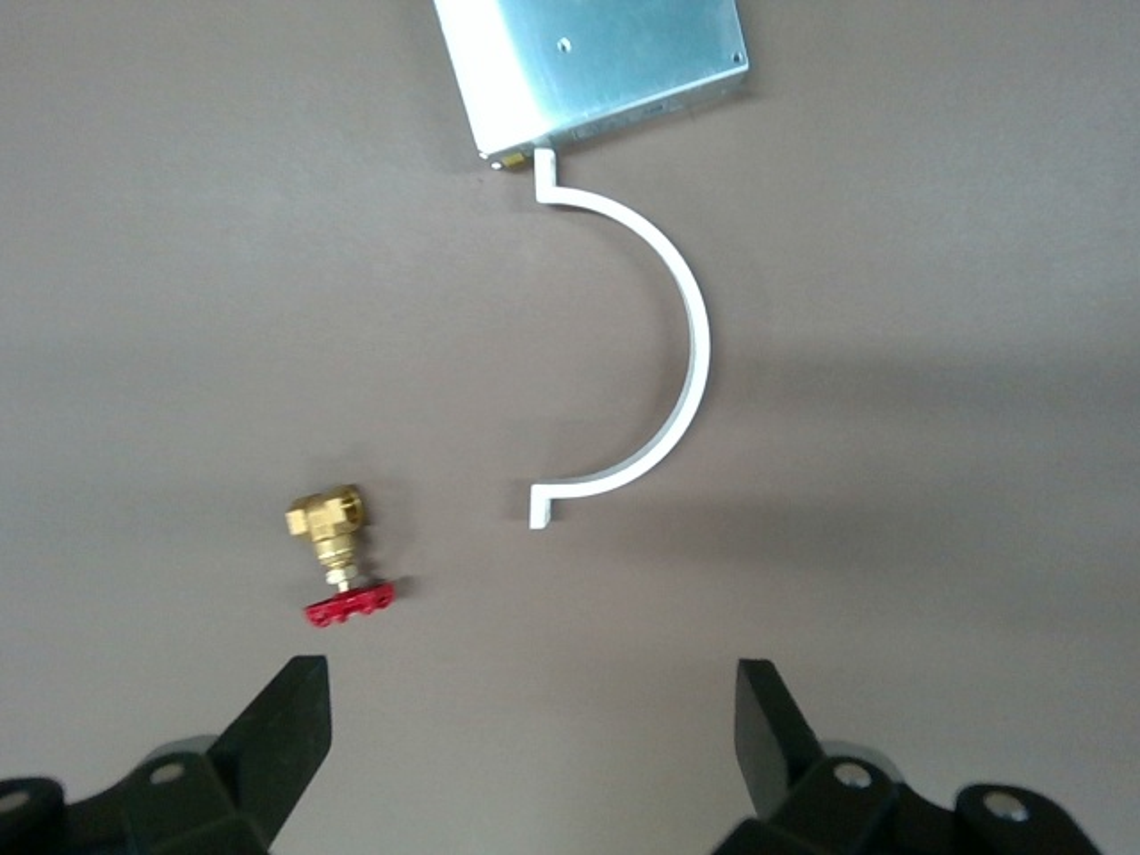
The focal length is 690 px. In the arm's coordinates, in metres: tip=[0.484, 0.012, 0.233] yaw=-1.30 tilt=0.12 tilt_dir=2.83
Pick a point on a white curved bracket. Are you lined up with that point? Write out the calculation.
White curved bracket: at (567, 488)
Spot straight below the gripper: (583, 470)
Gap right in the image ≈ -0.008 m
Gap up in the image ≈ -0.007 m
Image right, in the arm's axes = (cos(yaw), sin(yaw)) = (cos(-1.30), sin(-1.30)) = (0.267, -0.964)
Image up, in the arm's axes = (-sin(yaw), cos(yaw)) = (0.964, 0.267)
Move = gap right × image right + gap up × image up = -0.008 × (0.267, -0.964) + (-0.007) × (0.964, 0.267) = (-0.009, 0.006) m
New position = tip + move = (0.484, 0.012) + (-0.009, 0.006) = (0.475, 0.018) m
Length of the move = √((-0.009)² + 0.006²) = 0.011 m
Lined up (within 0.02 m)? 0.011 < 0.02, so yes
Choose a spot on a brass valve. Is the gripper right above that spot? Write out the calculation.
Brass valve: at (326, 517)
Spot straight below the gripper: (583, 470)
Gap right in the image ≈ -0.145 m
Gap up in the image ≈ -0.024 m
Image right, in the arm's axes = (cos(yaw), sin(yaw)) = (cos(-1.30), sin(-1.30)) = (0.267, -0.964)
Image up, in the arm's axes = (-sin(yaw), cos(yaw)) = (0.964, 0.267)
Move = gap right × image right + gap up × image up = -0.145 × (0.267, -0.964) + (-0.024) × (0.964, 0.267) = (-0.062, 0.133) m
New position = tip + move = (0.484, 0.012) + (-0.062, 0.133) = (0.422, 0.145) m
Length of the move = √((-0.062)² + 0.133²) = 0.147 m
Lined up (within 0.02 m)? 0.147 ≥ 0.02, so no
